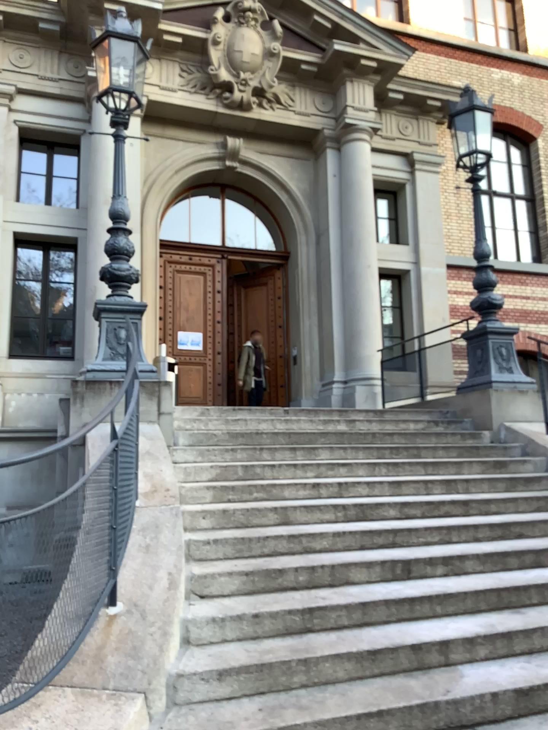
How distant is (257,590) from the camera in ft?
10.9

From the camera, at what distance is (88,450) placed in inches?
104

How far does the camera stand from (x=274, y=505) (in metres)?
4.27

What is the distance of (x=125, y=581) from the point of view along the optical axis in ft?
9.90

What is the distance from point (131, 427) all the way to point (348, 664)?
1.65 metres

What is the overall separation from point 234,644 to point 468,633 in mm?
1219

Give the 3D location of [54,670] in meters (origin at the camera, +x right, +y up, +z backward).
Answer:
(-0.87, -1.25, -2.40)

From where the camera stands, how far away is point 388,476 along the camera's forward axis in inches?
195

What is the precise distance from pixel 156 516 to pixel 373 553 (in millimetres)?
1382

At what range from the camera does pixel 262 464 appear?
195 inches

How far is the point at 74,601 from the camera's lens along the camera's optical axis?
2465mm

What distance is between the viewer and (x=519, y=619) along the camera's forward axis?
322cm

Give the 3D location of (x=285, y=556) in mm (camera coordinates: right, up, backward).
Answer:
(76, -1205, -3652)

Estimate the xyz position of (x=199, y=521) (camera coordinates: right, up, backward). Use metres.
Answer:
(-0.47, -1.07, -3.90)

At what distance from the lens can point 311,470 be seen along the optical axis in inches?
194

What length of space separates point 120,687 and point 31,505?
2.63ft
